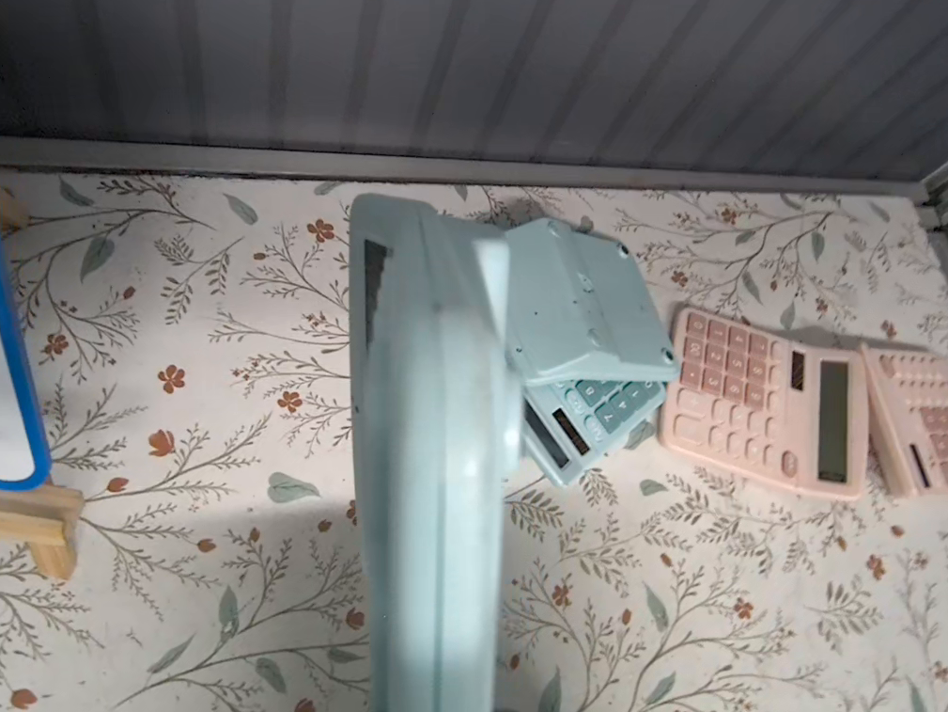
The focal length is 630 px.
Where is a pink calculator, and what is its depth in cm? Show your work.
Location: (764, 409)
Opposite edges: (674, 381), (867, 433)
Size in pixels = √((867 - 674)² + (433 - 381)²) = 200 px
True size ≈ 14.2 cm
Depth = focal length × true size / size in pixels = 630 × 14.2 / 200 = 44.7 cm
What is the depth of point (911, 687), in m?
0.449
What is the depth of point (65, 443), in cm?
36.8
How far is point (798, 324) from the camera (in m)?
0.543
